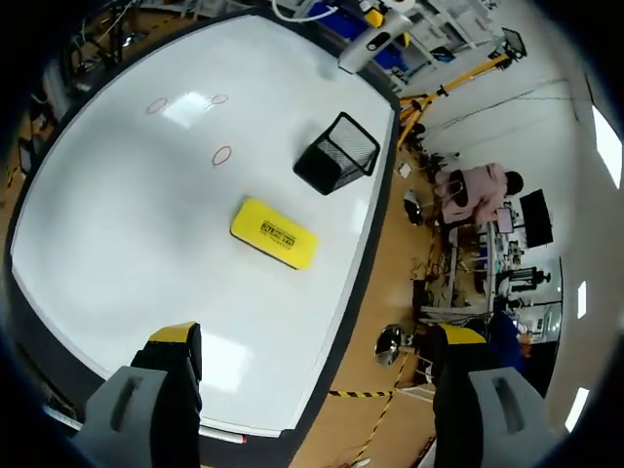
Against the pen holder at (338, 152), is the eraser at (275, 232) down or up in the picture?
down

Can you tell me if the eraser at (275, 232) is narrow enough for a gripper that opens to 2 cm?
Nope.

